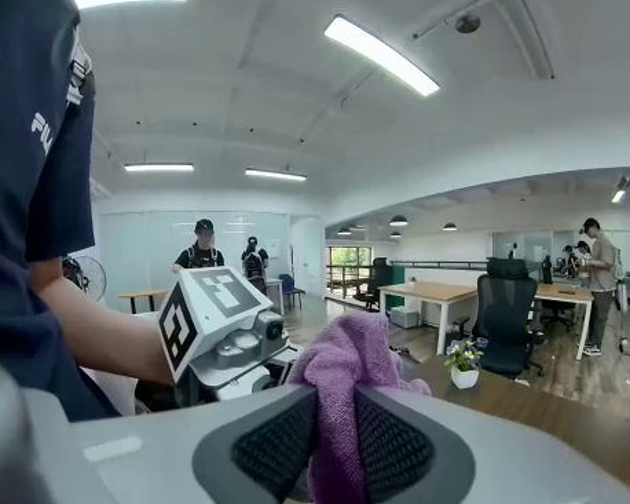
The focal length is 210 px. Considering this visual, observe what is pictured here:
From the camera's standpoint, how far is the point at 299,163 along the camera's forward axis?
511.8 centimetres

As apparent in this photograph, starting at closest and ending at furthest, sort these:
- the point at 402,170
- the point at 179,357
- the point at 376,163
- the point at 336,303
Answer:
the point at 179,357 < the point at 402,170 < the point at 376,163 < the point at 336,303

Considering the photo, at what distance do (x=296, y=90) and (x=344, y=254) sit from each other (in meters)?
4.36

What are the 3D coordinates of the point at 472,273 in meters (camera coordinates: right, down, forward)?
(2.043, 0.227, 2.254)

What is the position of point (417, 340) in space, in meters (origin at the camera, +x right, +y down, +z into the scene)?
(1.368, 1.174, 2.408)

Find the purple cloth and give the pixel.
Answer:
(347,364)

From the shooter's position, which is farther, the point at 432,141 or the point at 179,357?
the point at 432,141

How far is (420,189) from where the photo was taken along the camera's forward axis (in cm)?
312.8

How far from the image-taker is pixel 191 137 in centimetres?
359.5

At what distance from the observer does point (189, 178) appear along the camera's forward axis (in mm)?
4569

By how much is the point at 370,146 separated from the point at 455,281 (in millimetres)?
3232

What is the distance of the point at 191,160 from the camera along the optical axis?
4.44m

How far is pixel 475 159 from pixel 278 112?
10.589 feet

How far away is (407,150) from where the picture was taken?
3.32m

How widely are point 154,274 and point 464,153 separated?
622.3 centimetres

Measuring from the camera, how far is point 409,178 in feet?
10.90

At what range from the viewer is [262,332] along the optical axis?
16.7 centimetres

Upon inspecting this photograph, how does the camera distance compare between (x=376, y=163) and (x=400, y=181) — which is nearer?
(x=400, y=181)
